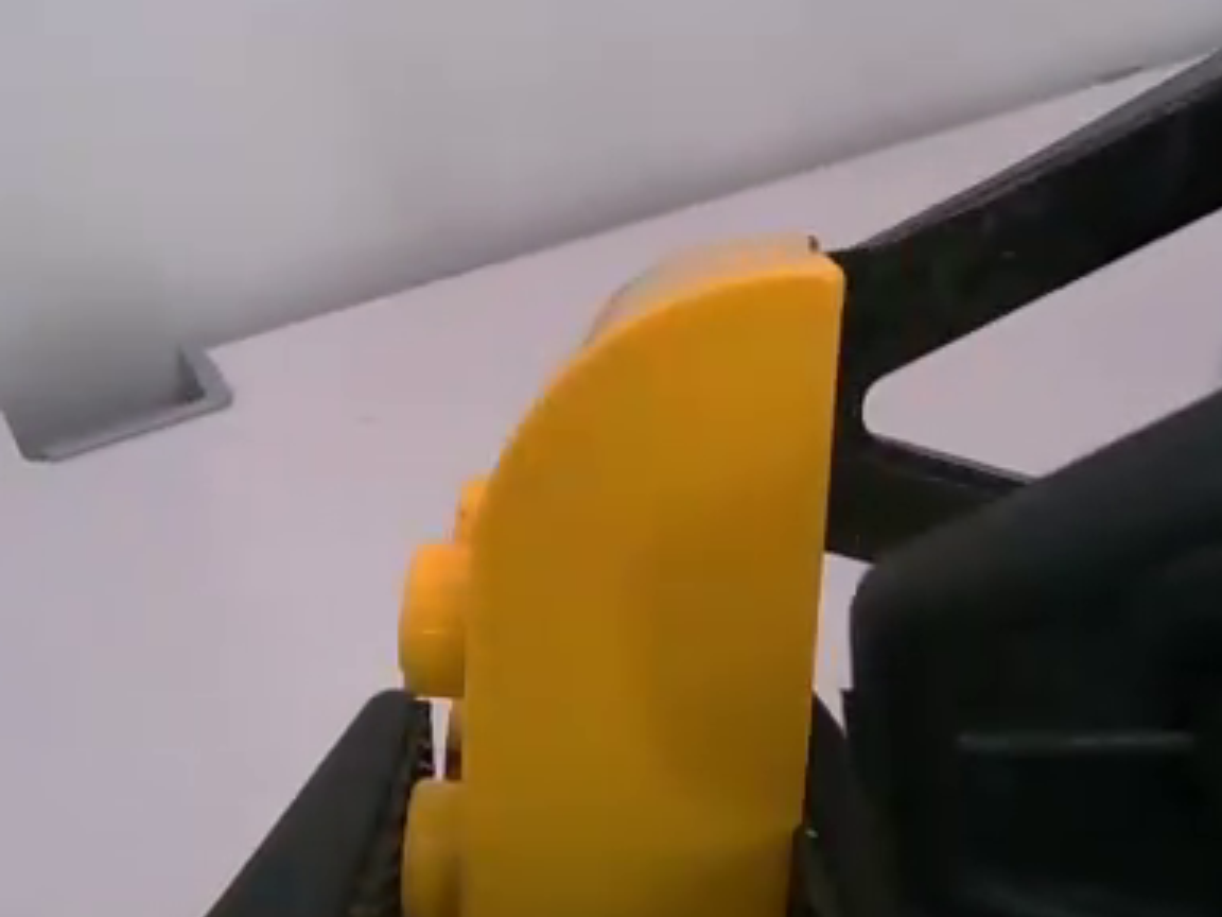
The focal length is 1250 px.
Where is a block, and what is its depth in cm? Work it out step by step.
Pixel: (647, 705)
Edges: (403, 633), (813, 664)
Span in the image = sqrt((813 - 403)^2 + (664 - 633)^2) = 411 px
Real span ≈ 2.4 cm
Distance = focal length * real span / span in the image = 1250 * 2.4 / 411 = 7.3 cm
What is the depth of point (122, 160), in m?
0.396
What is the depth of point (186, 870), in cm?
27.9
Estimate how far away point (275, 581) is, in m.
0.348
